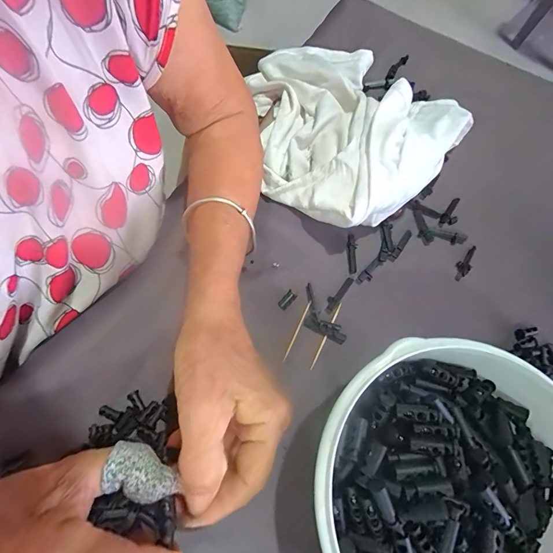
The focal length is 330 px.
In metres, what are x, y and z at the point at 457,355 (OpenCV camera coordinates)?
(0.116, 0.050, 0.213)

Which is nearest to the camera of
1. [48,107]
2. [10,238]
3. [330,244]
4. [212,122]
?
[48,107]

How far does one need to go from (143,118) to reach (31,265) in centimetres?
12.3

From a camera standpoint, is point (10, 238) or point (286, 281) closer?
point (10, 238)

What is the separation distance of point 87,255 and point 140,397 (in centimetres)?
11.0

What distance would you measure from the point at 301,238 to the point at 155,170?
0.440 feet

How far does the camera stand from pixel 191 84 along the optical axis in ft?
0.76

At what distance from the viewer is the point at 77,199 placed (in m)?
0.21

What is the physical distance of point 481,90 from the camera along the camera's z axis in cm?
39.2

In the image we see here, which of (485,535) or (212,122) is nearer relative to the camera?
(485,535)

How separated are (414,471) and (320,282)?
151 mm

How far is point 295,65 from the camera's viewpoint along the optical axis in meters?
0.35

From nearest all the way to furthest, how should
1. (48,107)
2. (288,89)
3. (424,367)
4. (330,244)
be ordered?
(48,107) → (424,367) → (330,244) → (288,89)

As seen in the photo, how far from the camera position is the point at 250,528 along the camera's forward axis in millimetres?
227

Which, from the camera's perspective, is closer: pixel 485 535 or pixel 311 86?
pixel 485 535

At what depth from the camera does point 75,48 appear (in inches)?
6.63

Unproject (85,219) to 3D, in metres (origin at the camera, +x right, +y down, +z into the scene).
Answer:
(-0.127, -0.038, 0.222)

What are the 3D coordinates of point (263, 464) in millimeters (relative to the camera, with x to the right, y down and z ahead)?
(-7, 104, 185)

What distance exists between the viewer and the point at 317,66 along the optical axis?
343mm

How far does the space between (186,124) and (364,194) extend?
151 mm

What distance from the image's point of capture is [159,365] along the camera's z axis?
25.9 cm

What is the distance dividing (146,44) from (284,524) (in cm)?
31.5

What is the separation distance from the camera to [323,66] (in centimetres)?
33.9
